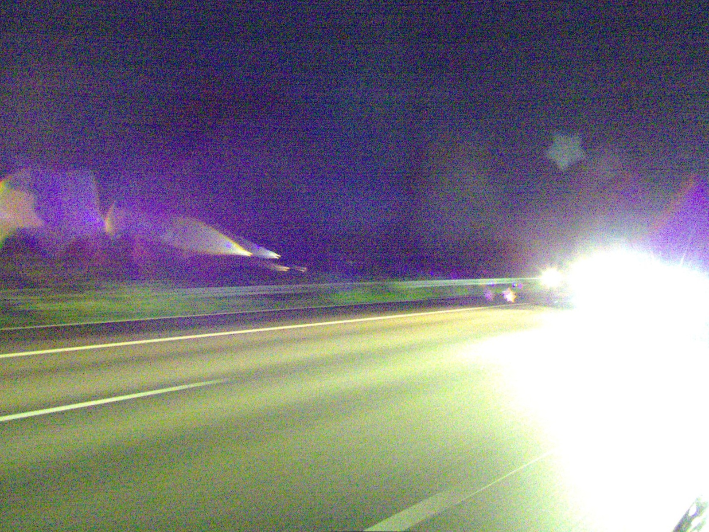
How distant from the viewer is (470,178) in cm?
2794

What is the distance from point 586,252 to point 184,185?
16295 mm

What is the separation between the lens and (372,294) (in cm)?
1815

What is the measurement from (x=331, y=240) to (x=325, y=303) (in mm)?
5632

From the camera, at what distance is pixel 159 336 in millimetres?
9435

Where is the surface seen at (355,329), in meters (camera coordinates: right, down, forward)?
(0.03, 1.40, 10.22)

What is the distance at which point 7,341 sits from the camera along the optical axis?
353 inches

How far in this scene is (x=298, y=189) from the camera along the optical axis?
21943 millimetres

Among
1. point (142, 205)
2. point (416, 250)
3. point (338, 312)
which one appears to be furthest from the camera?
point (416, 250)

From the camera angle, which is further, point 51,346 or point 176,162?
point 176,162

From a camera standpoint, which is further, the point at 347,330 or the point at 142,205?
the point at 142,205

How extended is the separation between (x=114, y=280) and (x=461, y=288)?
15.6 metres

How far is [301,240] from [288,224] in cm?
94

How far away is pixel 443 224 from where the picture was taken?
2837cm

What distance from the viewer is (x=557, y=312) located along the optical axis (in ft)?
44.4

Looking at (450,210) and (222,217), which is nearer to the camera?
(222,217)

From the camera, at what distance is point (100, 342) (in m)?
8.81

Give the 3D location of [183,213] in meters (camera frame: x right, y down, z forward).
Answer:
(-6.82, -2.02, 17.88)

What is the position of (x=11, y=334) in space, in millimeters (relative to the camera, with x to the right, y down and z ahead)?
(-7407, 1429, 9848)

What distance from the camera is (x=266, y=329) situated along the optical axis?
10221 mm

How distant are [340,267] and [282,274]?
16.2 feet

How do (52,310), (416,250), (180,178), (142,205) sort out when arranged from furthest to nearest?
(416,250), (142,205), (180,178), (52,310)

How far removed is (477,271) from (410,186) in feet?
24.2
